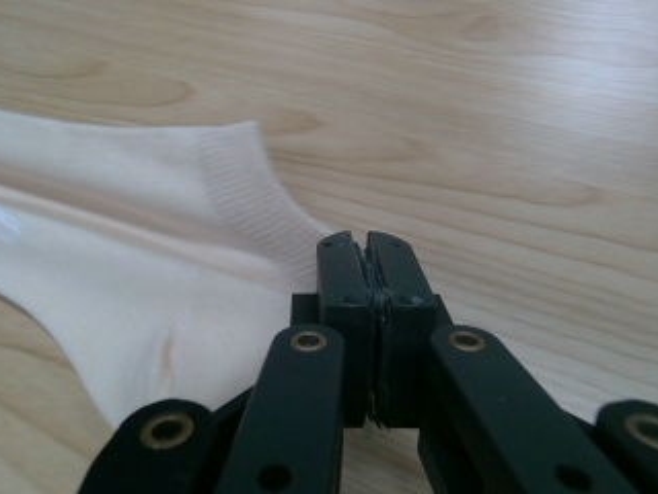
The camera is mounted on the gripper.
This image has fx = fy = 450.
Depth-wise, of point x=457, y=31 and point x=473, y=301, the nearer is point x=473, y=301.
Relative to the camera, point x=147, y=163 sits at a depth of 13 cm.
By my estimate, point x=136, y=231 is 13 cm from the camera.
The distance separating point x=373, y=188 and point x=216, y=192 is roughly 5 cm.
The distance between the camera and point x=523, y=136 comes out to 13 cm.
